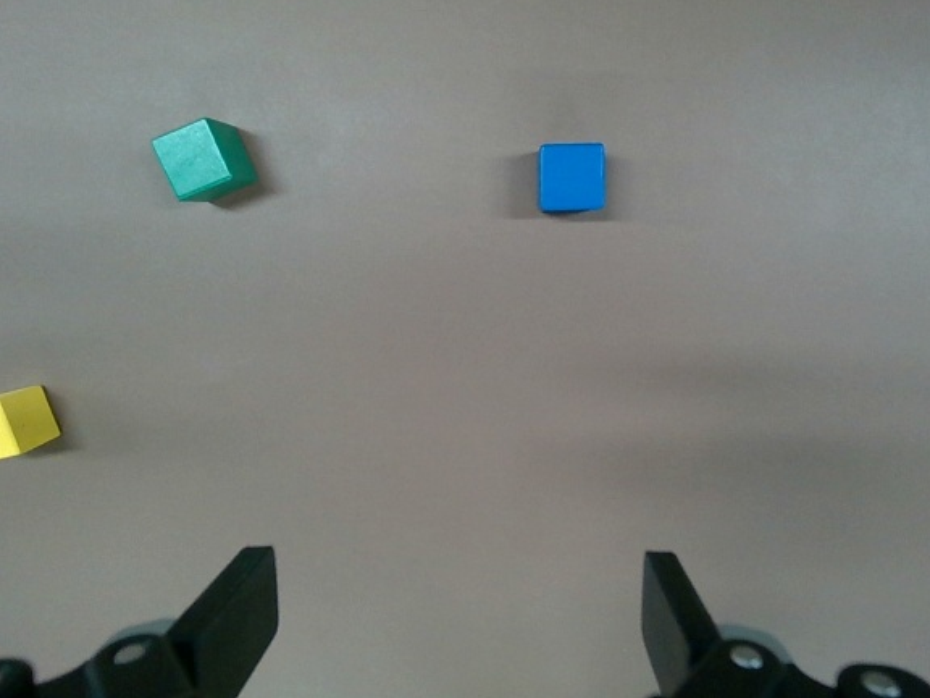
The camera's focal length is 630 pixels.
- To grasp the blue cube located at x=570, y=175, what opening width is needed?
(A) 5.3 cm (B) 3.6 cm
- A
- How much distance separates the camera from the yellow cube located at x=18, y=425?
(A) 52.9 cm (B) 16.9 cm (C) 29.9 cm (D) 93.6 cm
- A
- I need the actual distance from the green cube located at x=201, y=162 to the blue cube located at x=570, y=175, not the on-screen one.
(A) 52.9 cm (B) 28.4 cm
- B
